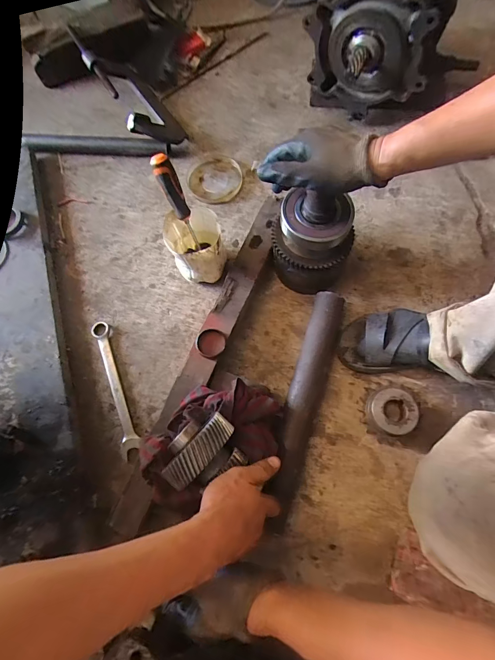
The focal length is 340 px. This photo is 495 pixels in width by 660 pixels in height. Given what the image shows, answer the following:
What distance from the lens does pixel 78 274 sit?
2.221 ft

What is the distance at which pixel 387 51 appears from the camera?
607 millimetres

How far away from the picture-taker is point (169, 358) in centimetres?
61.4

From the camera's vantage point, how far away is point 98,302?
0.657m

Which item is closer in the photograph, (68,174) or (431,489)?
(431,489)

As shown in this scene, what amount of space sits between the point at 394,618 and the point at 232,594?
155 mm

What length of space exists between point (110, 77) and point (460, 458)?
3.333 ft

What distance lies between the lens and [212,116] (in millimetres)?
811

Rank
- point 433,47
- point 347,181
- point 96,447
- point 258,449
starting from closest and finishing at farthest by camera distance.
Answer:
point 347,181
point 258,449
point 96,447
point 433,47

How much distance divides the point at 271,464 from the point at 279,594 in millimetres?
126

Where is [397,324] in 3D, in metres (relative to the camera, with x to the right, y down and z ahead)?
(0.252, -0.009, 0.573)

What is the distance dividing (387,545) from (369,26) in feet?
2.841

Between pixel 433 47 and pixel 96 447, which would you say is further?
pixel 433 47

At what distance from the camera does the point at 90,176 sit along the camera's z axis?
0.761m

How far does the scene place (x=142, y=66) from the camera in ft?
2.770

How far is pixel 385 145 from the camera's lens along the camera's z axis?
368mm

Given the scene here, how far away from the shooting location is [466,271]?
627mm

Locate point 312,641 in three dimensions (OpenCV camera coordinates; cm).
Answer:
(6.0, 28.5, 31.1)

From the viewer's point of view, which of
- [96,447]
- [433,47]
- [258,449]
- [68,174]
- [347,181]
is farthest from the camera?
[68,174]

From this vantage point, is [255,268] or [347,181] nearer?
[347,181]

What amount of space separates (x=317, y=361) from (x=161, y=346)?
280 mm

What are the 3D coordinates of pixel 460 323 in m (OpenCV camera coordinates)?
(0.266, -0.008, 0.424)

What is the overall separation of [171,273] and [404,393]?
471 mm
